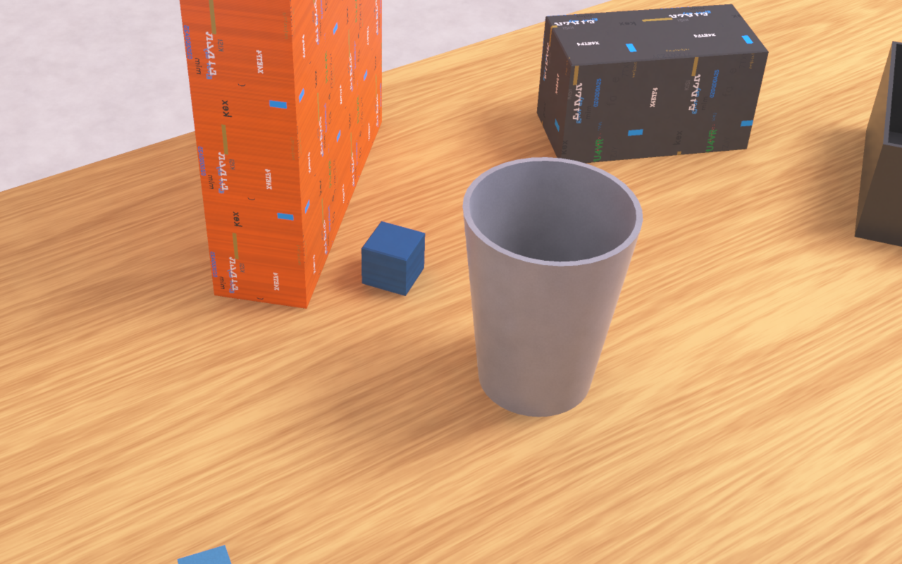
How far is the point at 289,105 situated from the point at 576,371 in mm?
189

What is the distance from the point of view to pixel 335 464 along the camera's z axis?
597 mm

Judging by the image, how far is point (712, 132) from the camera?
800mm

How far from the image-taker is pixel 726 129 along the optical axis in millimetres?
801

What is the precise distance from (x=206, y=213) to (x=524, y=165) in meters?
0.171

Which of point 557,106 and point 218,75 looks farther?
point 557,106

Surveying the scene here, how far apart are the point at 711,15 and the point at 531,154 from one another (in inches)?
5.74

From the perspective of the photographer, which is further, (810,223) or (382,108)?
(382,108)

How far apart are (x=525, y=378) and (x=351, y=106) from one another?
8.38 inches

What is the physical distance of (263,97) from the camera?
0.597m

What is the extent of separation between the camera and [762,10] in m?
0.965

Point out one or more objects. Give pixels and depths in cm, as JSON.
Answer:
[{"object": "cup", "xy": [540, 300], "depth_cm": 56.3}]

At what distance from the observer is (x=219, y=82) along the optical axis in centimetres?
59.5

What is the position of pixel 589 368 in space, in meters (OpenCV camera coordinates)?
(0.068, 0.043, 0.614)

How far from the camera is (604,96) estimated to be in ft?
2.512

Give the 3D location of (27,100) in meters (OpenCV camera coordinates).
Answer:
(-0.848, -0.363, 2.486)

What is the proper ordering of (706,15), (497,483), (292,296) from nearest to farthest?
1. (497,483)
2. (292,296)
3. (706,15)

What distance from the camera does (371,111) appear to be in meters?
0.783
